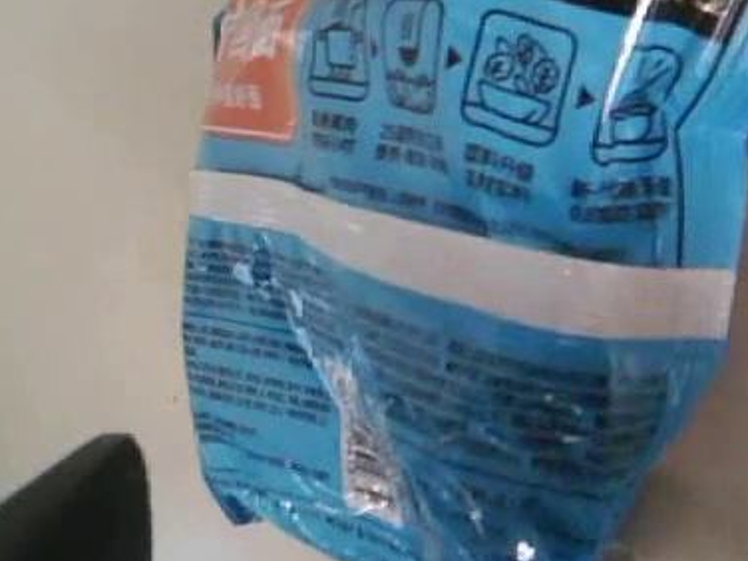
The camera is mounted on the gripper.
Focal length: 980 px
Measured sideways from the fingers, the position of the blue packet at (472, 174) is 0.1 cm to the right.
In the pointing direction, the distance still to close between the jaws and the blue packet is 3.1 cm.
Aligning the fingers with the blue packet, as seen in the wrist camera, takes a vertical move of 3.3 cm up.
